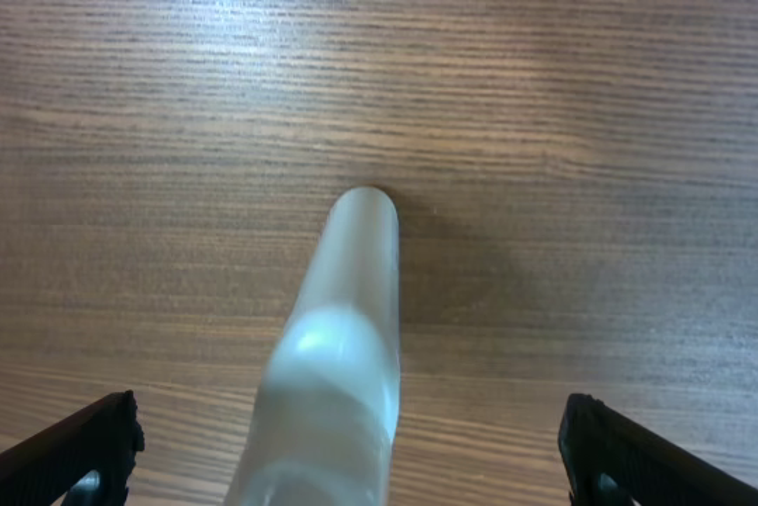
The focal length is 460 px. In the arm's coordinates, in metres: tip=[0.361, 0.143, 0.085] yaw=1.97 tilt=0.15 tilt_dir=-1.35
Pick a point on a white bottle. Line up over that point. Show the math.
White bottle: at (315, 463)
Spot straight below the gripper: (347, 415)
Gap right in the image ≈ -0.003 m
Gap up in the image ≈ 0.007 m, after correcting for the viewing angle (in raw pixels, the point is below the landing spot)
Image right, in the arm's axes = (cos(yaw), sin(yaw)) = (cos(1.97), sin(1.97)) = (-0.389, 0.921)
Image up, in the arm's axes = (-sin(yaw), cos(yaw)) = (-0.921, -0.389)
Move = gap right × image right + gap up × image up = -0.003 × (-0.389, 0.921) + 0.007 × (-0.921, -0.389) = (-0.005, -0.005) m
New position = tip + move = (0.361, 0.143) + (-0.005, -0.005) = (0.356, 0.138) m
Length of the move = √((-0.005)² + (-0.005)²) = 0.007 m
Lined up before moving (within 0.02 m)? 0.007 < 0.02, so yes
